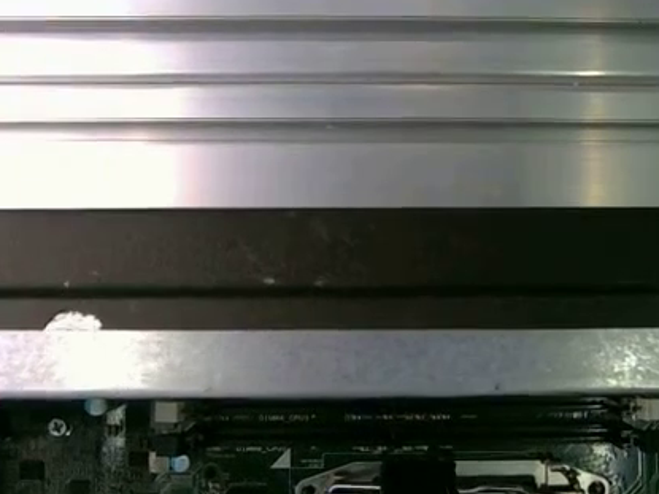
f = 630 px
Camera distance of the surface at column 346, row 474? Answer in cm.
Roughly 21 centimetres
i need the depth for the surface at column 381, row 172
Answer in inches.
Roughly 9 inches
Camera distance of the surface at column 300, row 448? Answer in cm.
Roughly 21 centimetres
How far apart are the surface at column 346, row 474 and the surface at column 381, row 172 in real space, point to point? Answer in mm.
Roughly 108 millimetres
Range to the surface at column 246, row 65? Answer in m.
Roughly 0.24 metres
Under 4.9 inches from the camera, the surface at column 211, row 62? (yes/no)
No
